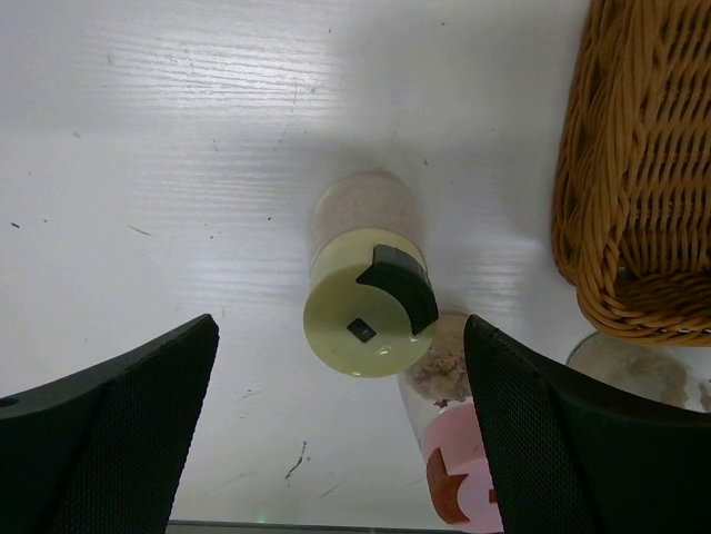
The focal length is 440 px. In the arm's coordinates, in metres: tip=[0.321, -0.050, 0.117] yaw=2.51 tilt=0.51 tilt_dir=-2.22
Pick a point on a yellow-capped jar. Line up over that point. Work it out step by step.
Yellow-capped jar: pixel (368, 324)
Going straight down, the gripper lands at: (337, 320)
Error right in the picture ≈ 0.011 m
Error up in the picture ≈ -0.002 m
Picture right, in the arm's axes = (cos(yaw), sin(yaw)) = (cos(2.51), sin(2.51)) = (-0.807, 0.590)
Picture up, in the arm's axes = (-sin(yaw), cos(yaw)) = (-0.590, -0.807)
Move = error right * picture right + error up * picture up = 0.011 * (-0.807, 0.590) + (-0.002) * (-0.590, -0.807) = (-0.008, 0.008) m
Target = tip + move = (0.321, -0.050) + (-0.008, 0.008) = (0.313, -0.042) m
Distance to move = sqrt((-0.008)^2 + 0.008^2) = 0.011 m
Lined up before the move (within 0.02 m)? 0.011 < 0.02, so yes
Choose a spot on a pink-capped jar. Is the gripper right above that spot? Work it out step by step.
Pink-capped jar: pixel (458, 472)
Going straight down, the gripper lands at: (337, 320)
Error right in the picture ≈ 0.050 m
Error up in the picture ≈ -0.071 m
Picture right, in the arm's axes = (cos(yaw), sin(yaw)) = (cos(2.51), sin(2.51)) = (-0.807, 0.590)
Picture up, in the arm's axes = (-sin(yaw), cos(yaw)) = (-0.590, -0.807)
Move = error right * picture right + error up * picture up = 0.050 * (-0.807, 0.590) + (-0.071) * (-0.590, -0.807) = (0.002, 0.087) m
Target = tip + move = (0.321, -0.050) + (0.002, 0.087) = (0.323, 0.037) m
Distance to move = sqrt(0.002^2 + 0.087^2) = 0.087 m
Lined up (within 0.02 m)? 0.087 >= 0.02, so no
